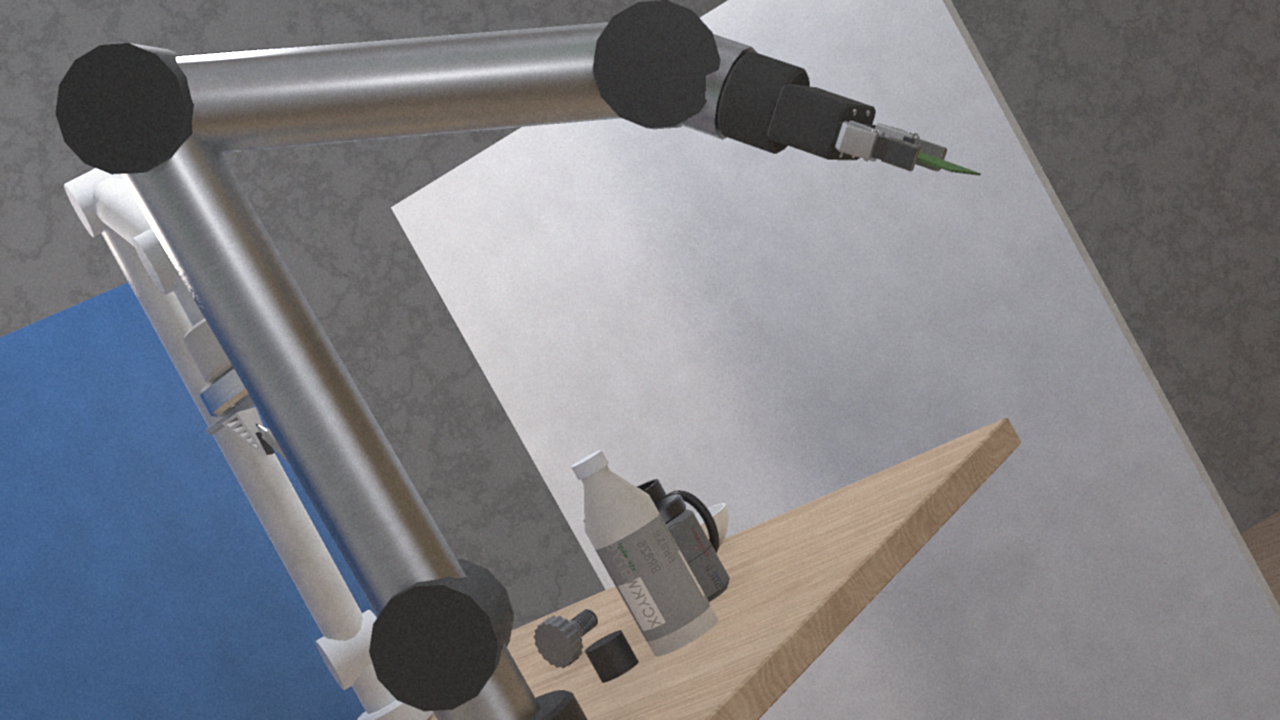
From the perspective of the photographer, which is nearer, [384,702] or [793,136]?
[793,136]

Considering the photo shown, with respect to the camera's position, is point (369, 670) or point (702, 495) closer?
point (369, 670)

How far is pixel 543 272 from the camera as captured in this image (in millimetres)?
2687

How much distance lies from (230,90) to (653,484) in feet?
1.98

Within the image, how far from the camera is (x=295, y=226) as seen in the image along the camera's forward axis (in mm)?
4478

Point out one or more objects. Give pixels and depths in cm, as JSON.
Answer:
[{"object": "bolt", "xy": [563, 637], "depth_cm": 205.6}, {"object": "tile", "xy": [945, 165], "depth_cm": 166.2}]

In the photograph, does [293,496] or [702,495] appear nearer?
[293,496]

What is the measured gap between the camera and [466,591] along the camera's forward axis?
1.69 m

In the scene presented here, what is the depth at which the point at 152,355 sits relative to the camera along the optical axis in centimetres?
247.7

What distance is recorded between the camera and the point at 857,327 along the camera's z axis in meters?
2.50

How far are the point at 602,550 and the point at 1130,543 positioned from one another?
798mm

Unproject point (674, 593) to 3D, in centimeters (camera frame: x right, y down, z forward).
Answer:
(2.9, 19.9, 186.7)

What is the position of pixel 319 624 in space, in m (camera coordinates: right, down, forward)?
(-0.318, 0.263, 2.181)

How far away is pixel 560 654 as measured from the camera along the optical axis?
2.07 meters

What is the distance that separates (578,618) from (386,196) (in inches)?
99.40

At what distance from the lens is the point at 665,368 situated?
2647mm

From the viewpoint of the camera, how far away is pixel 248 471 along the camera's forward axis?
7.020ft

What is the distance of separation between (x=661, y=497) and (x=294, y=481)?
651 millimetres
